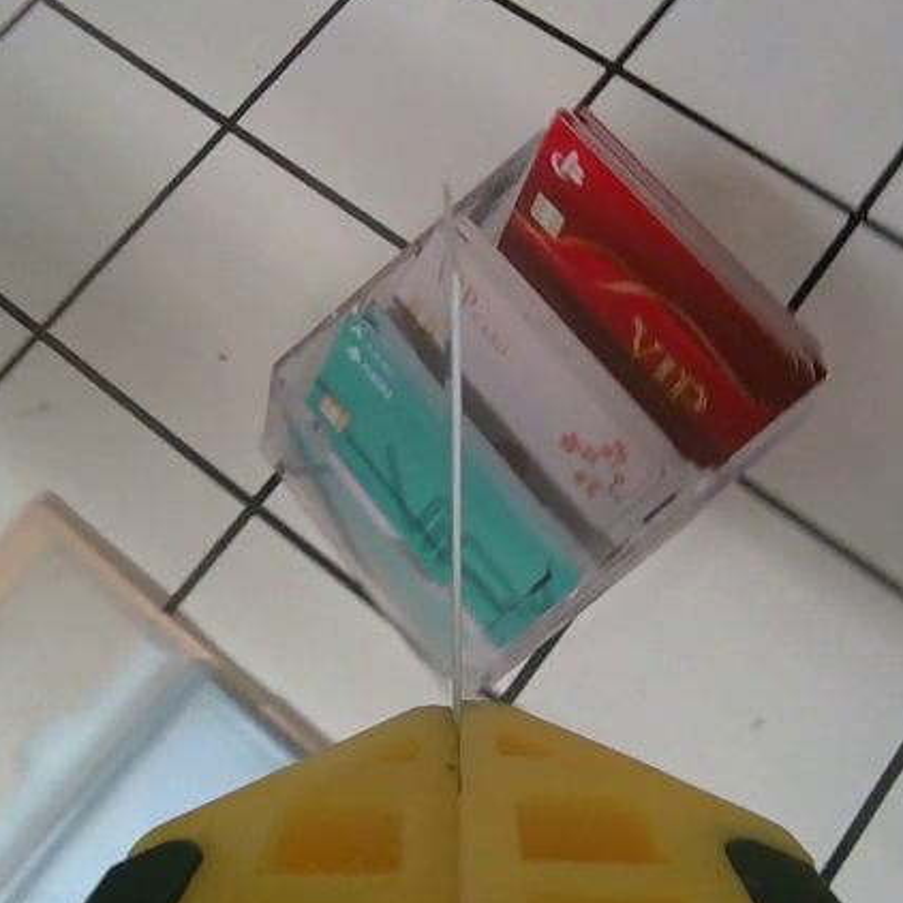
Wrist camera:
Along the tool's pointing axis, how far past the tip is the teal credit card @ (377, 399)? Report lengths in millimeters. 143 millimeters
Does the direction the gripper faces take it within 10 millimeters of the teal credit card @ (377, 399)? No
